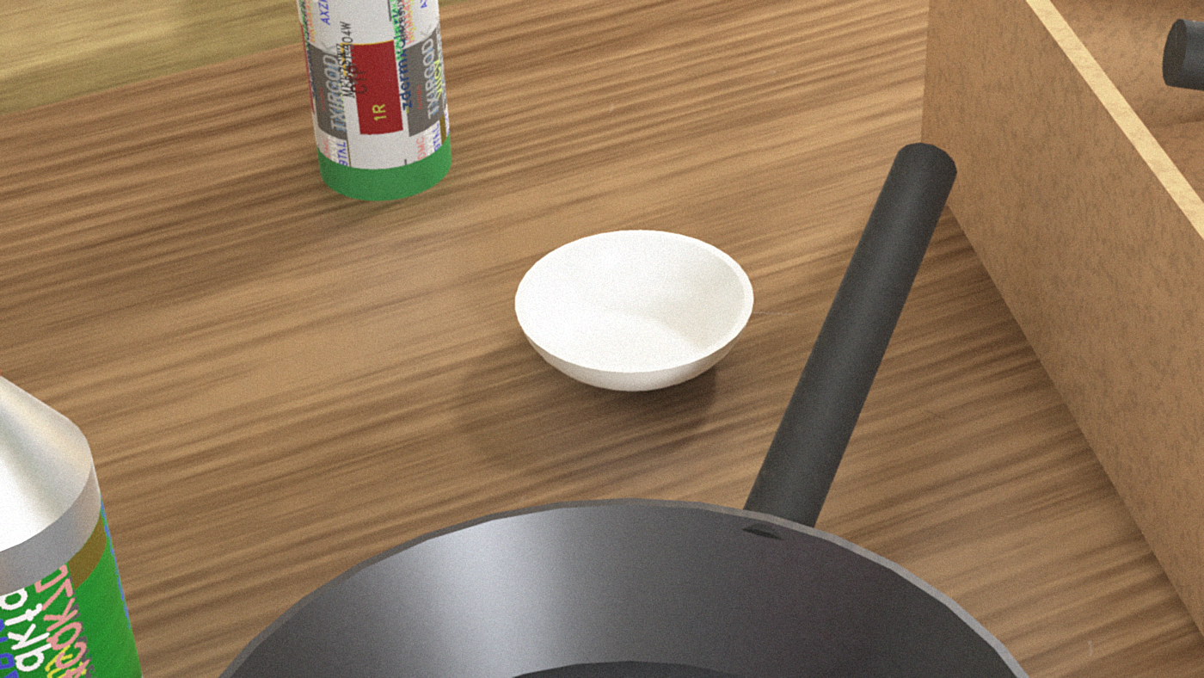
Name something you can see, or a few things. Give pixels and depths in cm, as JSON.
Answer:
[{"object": "bowl", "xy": [634, 308], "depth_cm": 79.9}]

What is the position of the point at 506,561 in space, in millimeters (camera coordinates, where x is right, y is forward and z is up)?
(-28, 653, -66)

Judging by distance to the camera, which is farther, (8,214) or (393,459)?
(8,214)

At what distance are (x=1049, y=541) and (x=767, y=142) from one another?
0.25 m

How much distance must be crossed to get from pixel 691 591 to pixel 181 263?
28.2 cm

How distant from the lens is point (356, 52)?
827 millimetres

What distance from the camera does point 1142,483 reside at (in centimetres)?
69.5

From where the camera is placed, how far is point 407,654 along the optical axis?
64.3 centimetres

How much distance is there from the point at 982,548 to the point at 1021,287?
12.2cm

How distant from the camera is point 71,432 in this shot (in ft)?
1.93

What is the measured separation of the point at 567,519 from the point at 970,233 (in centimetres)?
24.8

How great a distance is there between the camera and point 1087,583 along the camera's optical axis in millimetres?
685

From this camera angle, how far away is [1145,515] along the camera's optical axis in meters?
0.70

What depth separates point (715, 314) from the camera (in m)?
0.79

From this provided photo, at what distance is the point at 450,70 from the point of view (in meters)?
0.95

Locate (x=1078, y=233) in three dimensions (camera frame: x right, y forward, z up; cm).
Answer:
(15.5, 71.8, 3.4)

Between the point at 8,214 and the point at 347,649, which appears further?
the point at 8,214

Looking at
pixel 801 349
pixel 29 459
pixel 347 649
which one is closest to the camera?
pixel 29 459
